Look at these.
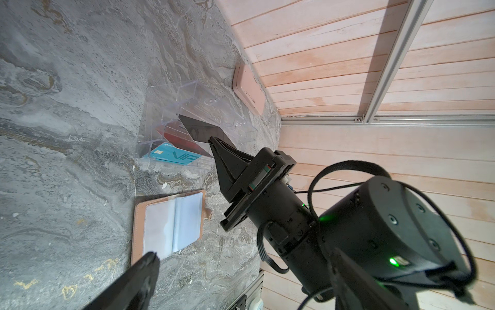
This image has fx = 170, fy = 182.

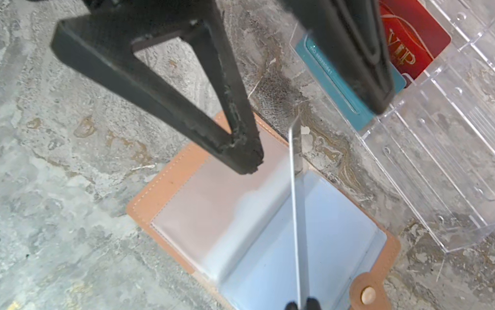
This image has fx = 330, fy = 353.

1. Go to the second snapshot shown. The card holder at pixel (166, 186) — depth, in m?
0.236
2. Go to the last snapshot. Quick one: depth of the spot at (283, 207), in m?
0.235
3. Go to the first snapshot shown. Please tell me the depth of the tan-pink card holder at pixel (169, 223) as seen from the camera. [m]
0.301
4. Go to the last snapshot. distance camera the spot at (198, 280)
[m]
0.225
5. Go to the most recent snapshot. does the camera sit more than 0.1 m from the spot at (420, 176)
yes
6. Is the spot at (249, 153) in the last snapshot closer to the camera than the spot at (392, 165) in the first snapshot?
yes
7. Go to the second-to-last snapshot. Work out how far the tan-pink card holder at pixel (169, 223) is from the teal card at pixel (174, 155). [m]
0.111
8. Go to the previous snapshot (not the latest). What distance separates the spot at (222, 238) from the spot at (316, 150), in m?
0.603
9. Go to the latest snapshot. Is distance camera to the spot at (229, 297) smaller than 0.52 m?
yes
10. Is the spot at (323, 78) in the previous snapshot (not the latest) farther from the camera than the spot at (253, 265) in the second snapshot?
yes
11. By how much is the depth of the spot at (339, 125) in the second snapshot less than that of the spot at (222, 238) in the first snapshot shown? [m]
0.221
